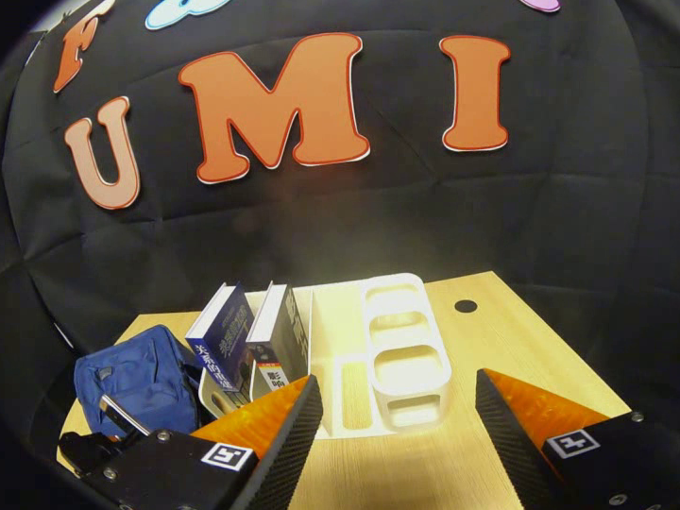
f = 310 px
Depth-wise, of the point at column 357, row 101 and the point at column 274, row 280, the nearer is the point at column 357, row 101.
From the viewpoint of this photo, the point at column 378, row 129 is 57.2 centimetres away.
In this photo, of the point at column 512, row 277 and the point at column 617, row 196, the one closer to the camera is the point at column 617, row 196.
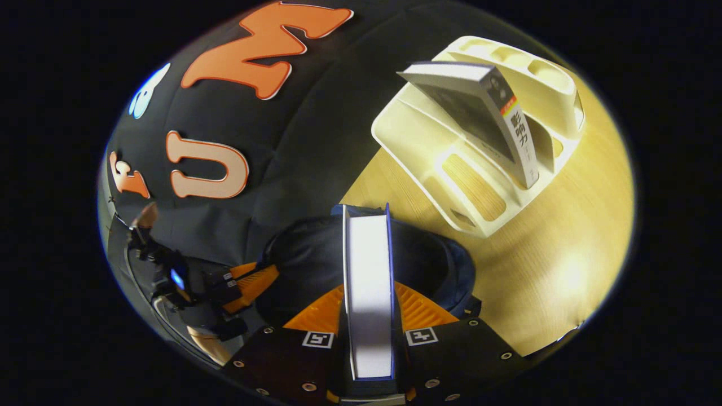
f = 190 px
Depth-wise, of the point at column 218, row 257 and the point at column 505, row 273, the nearer is the point at column 505, row 273.
From the viewpoint of this photo, the point at column 481, row 158 is 29.4 centimetres away.
In this photo, of the point at column 298, row 327 and the point at column 409, row 146, the one closer to the camera is the point at column 298, row 327.
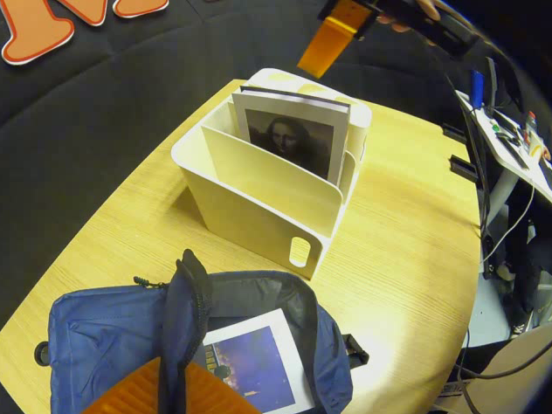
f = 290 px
Depth-wise, of the point at column 228, row 300 and the point at column 374, row 290, the nearer is the point at column 228, row 300.
From the viewpoint of this photo, the point at column 104, row 397 is 6.7 centimetres away.
In this photo, of the point at column 203, row 382 and the point at column 120, row 342, the one closer to the camera is the point at column 203, row 382.
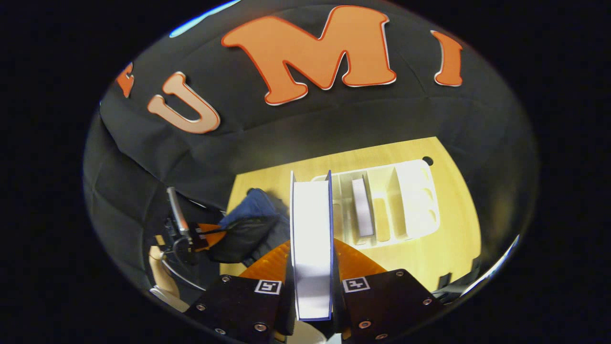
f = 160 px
Depth-wise, of the point at column 429, row 209 and the point at column 341, row 152, the nearer is the point at column 429, row 209.
From the viewpoint of this photo, the point at column 348, row 63 is 27.5 centimetres away.
In this photo, of the point at column 350, row 155 and the point at column 414, row 161, the one closer to the camera is the point at column 414, row 161.
